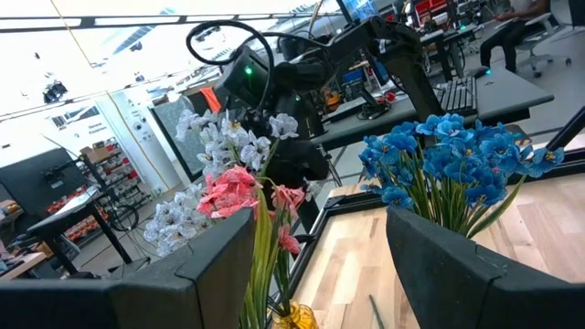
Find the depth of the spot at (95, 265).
343.3 centimeters

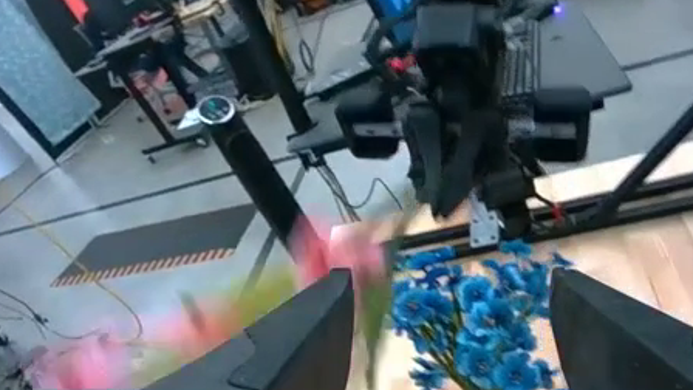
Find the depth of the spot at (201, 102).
172.3 centimeters

